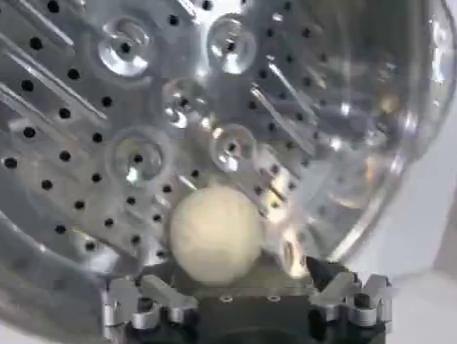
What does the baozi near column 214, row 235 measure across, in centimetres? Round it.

roughly 7 cm

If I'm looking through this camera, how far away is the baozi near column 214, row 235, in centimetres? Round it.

roughly 23 cm

